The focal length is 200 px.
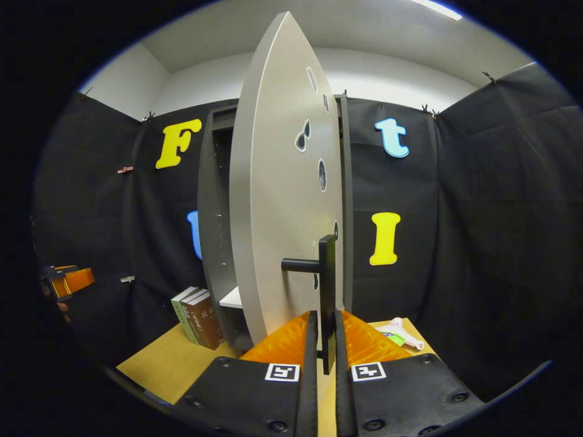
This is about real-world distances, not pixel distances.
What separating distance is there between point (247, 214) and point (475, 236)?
0.973 meters

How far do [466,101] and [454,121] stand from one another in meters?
0.169

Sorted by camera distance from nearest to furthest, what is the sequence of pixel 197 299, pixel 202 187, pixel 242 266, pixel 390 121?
1. pixel 242 266
2. pixel 202 187
3. pixel 197 299
4. pixel 390 121

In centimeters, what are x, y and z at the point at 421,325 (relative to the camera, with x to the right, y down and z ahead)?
(81.1, 80.2, 91.2)

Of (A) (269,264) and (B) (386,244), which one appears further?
(B) (386,244)

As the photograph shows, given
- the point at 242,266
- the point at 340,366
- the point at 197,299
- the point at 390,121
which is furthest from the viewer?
the point at 390,121

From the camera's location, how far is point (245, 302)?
0.361ft

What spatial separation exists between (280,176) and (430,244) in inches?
43.91

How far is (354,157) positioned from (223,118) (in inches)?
25.45

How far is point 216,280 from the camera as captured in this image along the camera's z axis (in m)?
0.508

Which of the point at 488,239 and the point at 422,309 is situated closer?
the point at 488,239

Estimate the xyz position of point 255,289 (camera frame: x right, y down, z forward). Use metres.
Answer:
(-0.022, 0.046, 0.107)

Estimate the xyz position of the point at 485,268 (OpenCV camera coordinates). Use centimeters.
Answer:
(80.7, 24.3, 50.9)

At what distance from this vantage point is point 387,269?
0.932 m

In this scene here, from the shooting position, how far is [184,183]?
90.1 cm

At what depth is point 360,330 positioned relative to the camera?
0.095 meters

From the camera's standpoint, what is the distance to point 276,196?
0.132 metres

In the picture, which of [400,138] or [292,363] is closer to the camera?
[292,363]

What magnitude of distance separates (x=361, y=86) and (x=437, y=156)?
0.650 m

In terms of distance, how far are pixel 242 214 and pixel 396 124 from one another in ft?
3.712

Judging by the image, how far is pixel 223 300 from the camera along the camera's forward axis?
0.517 m

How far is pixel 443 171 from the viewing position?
831 millimetres

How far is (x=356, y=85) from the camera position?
0.865m
